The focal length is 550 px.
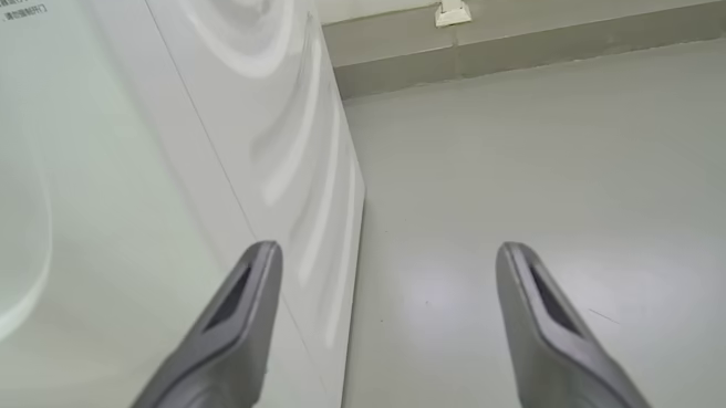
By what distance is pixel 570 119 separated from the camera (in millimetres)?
904

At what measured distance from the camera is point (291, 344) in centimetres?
43.6

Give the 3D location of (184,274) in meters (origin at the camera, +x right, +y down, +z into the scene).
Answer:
(-0.117, 0.046, 0.354)

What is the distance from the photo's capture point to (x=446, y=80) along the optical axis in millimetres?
1110

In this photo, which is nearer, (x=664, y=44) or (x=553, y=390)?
(x=553, y=390)

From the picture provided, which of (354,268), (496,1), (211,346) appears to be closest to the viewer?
(211,346)

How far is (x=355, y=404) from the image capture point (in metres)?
0.576

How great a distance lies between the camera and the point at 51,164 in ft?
1.005

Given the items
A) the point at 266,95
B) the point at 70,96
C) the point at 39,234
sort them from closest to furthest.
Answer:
1. the point at 70,96
2. the point at 39,234
3. the point at 266,95

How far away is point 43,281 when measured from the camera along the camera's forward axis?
0.368 meters

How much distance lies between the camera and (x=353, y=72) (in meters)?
1.125

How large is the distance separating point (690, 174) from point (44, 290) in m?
0.766

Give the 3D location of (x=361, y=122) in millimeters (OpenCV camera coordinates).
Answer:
(-6, -159, 1060)

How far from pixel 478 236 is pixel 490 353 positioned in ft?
0.627

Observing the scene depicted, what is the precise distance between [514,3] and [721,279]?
79.3 centimetres

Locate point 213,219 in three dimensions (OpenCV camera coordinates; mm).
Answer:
(-94, 10, 339)

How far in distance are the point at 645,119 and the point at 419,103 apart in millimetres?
402

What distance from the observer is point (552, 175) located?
0.802m

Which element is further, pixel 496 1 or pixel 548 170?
pixel 496 1

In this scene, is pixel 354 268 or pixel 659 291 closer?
pixel 659 291

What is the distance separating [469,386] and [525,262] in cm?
50.4

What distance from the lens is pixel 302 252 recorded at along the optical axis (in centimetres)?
50.7

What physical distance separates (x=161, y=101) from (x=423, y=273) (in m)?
0.472
